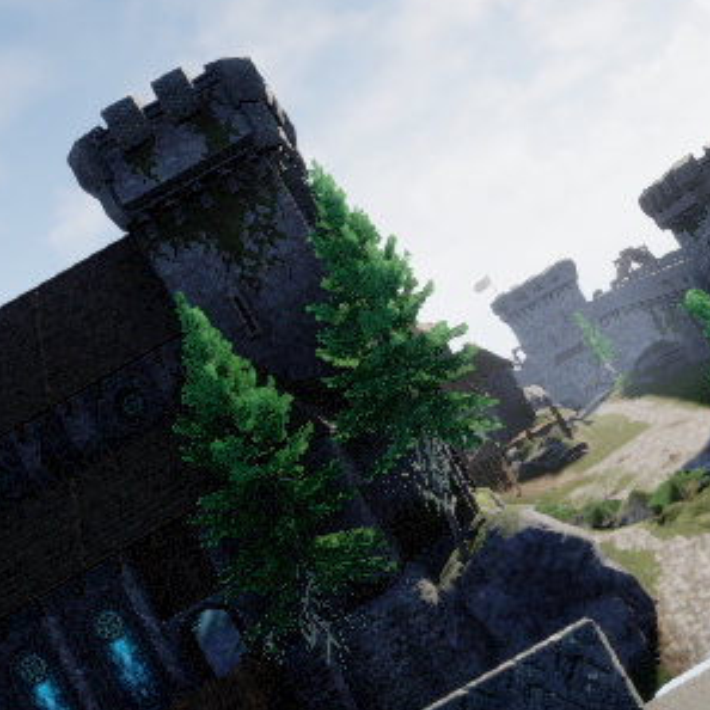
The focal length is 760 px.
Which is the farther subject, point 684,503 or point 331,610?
point 684,503

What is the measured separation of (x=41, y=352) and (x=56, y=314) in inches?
73.0

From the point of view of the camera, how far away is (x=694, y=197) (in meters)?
49.9

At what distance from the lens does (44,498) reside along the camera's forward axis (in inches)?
1159

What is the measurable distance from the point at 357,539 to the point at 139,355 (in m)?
12.2

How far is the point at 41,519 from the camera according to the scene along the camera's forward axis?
29.0 meters

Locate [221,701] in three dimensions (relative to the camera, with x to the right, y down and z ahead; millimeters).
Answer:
(-3851, 10201, 23922)

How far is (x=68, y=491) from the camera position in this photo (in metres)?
29.2

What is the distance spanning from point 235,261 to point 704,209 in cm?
3610

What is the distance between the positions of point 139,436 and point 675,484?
80.1 ft

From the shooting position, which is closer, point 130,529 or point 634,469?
point 130,529

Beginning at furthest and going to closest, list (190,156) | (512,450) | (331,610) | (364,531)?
1. (512,450)
2. (190,156)
3. (331,610)
4. (364,531)

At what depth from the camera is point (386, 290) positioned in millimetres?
23311

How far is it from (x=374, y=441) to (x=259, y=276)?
7.77 meters

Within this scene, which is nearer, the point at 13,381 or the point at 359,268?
the point at 359,268

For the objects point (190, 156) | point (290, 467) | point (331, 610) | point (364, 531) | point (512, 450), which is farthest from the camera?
point (512, 450)

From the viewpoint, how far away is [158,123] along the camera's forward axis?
98.3 ft

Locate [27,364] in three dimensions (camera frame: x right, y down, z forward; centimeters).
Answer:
(-1297, 26, 3224)

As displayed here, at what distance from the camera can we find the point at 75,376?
3090 centimetres

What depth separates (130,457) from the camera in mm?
28863

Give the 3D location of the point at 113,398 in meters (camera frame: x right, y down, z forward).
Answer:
(-9.17, 1.55, 30.77)

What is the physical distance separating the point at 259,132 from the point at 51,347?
478 inches

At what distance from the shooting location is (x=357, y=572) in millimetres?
24648
